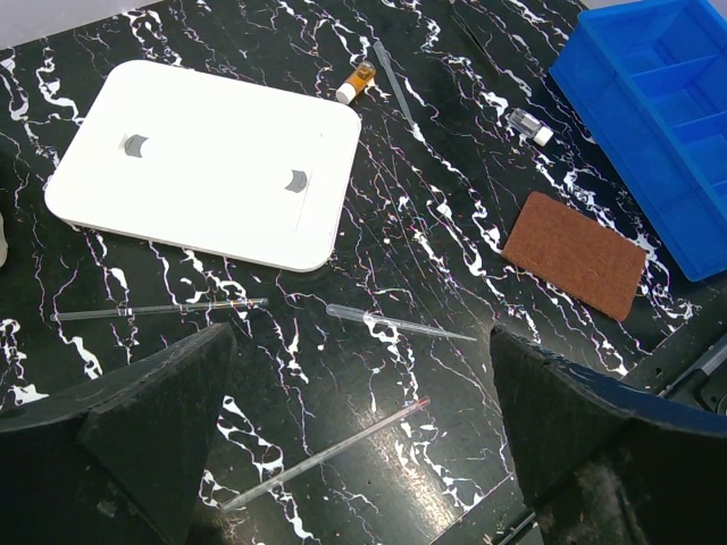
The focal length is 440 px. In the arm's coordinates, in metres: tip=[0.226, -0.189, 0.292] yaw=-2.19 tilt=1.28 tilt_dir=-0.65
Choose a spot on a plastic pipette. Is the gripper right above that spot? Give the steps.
Plastic pipette: at (415, 408)
Where the gripper would land: (326, 421)
Offset right in the picture ~ 0.083 m
Offset up in the picture ~ 0.013 m
Picture right, in the arm's axes = (cos(yaw), sin(yaw)) = (cos(-2.19), sin(-2.19)) = (-0.580, -0.814)
Picture up, in the arm's axes = (-sin(yaw), cos(yaw)) = (0.814, -0.580)
Move = offset right * picture right + offset up * picture up = 0.083 * (-0.580, -0.814) + 0.013 * (0.814, -0.580) = (-0.038, -0.075) m
Goal = tip + move = (0.226, -0.189) + (-0.038, -0.075) = (0.188, -0.264) m
Length of the move = sqrt((-0.038)**2 + (-0.075)**2) = 0.084 m
Lined up (within 0.02 m)? 0.084 >= 0.02, so no
